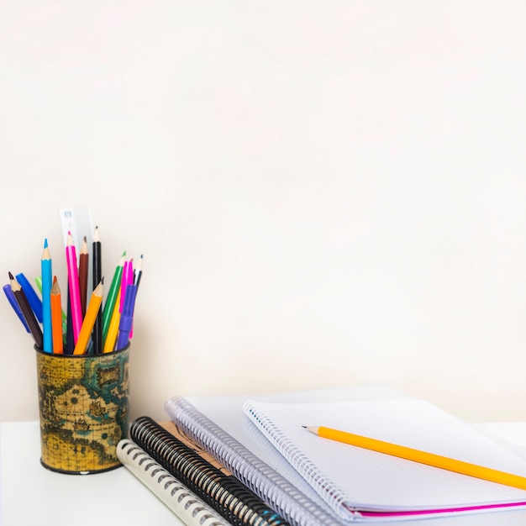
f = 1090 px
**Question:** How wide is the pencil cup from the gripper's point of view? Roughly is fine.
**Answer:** Approximately 7 cm

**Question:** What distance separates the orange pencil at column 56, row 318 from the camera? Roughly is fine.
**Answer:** Approximately 87 cm

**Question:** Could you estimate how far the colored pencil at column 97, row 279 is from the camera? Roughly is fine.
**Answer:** Approximately 91 cm

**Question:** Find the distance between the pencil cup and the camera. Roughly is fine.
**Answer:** Approximately 88 cm

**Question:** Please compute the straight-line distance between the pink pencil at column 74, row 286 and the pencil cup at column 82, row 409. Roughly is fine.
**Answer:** Approximately 10 cm

